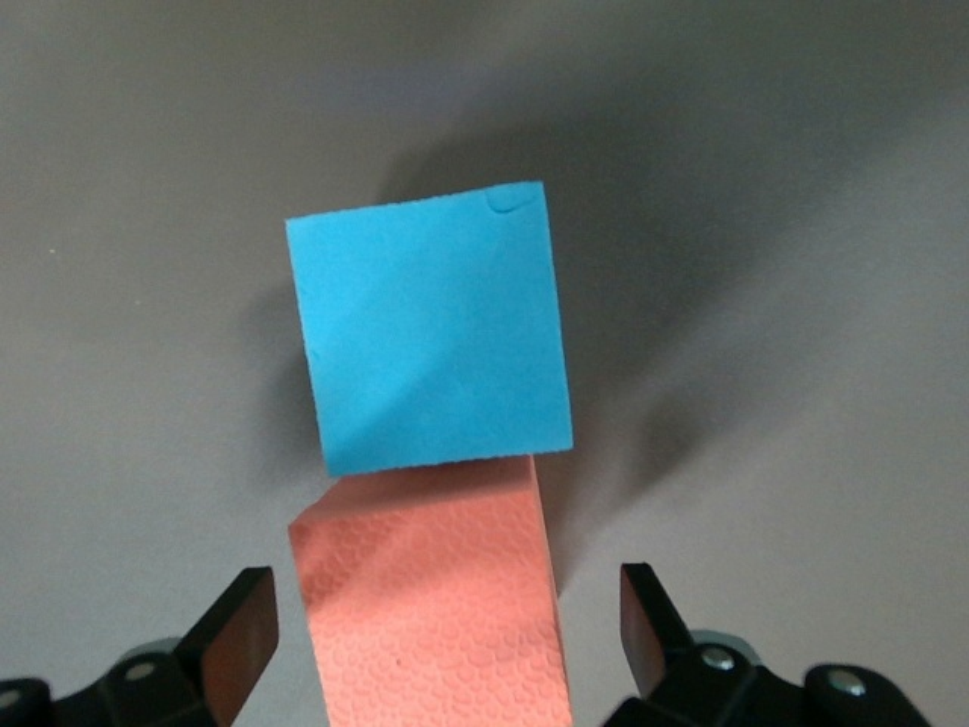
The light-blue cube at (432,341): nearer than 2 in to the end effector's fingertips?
no
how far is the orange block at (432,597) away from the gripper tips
3 cm
